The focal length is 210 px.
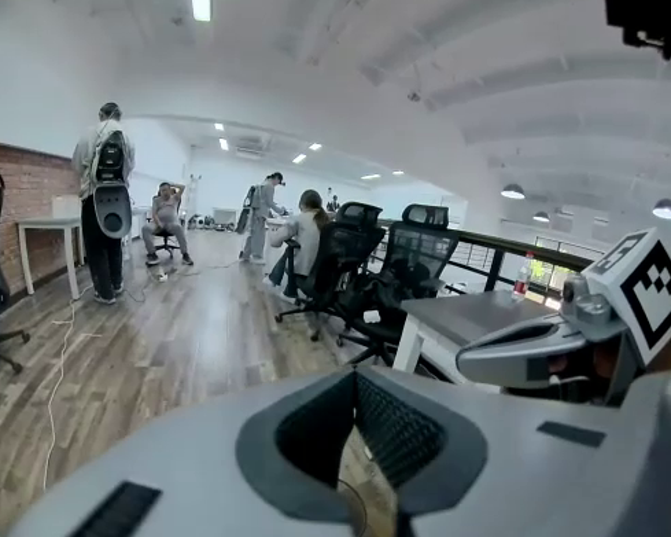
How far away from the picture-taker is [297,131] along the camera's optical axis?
2944mm

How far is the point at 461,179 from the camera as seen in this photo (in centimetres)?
459.5

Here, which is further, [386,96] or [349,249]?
[386,96]

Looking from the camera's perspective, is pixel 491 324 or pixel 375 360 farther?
pixel 375 360

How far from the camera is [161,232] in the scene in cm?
288.5

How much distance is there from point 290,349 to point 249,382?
1.347 ft

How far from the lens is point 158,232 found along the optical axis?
2858 millimetres

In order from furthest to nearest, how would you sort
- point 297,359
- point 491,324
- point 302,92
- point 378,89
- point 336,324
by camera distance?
point 378,89 → point 302,92 → point 336,324 → point 297,359 → point 491,324

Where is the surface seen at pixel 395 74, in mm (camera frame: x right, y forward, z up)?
(992, 2678, 3360)

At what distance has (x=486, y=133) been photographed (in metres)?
3.613

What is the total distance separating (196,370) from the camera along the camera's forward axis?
1082 mm

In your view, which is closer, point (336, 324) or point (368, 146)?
point (336, 324)

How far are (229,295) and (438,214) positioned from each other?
85.13 inches

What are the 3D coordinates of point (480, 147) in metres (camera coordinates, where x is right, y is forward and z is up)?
(3.725, 4.143, 3.135)

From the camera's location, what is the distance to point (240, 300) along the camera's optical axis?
2113 mm

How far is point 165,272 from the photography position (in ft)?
8.063

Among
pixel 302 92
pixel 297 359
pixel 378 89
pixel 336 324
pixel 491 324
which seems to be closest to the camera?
pixel 491 324

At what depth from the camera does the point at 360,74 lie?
2893 mm

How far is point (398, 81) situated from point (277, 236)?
12.170ft

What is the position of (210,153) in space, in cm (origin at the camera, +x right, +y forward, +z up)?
(-374.6, 519.3, 337.2)

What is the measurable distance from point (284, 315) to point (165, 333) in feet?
3.213

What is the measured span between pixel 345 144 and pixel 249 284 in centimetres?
281.5

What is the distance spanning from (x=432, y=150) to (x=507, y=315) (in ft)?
15.608
